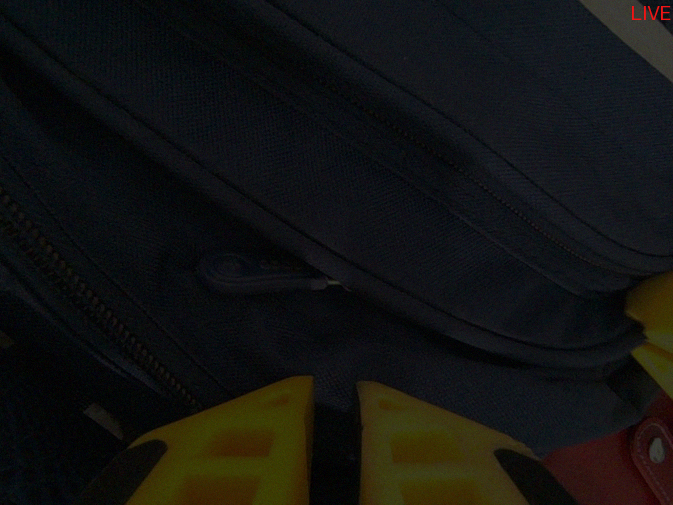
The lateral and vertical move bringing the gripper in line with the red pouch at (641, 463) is 12.0 centimeters right and 7.2 centimeters down.
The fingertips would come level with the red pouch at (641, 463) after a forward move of 4.2 centimeters.
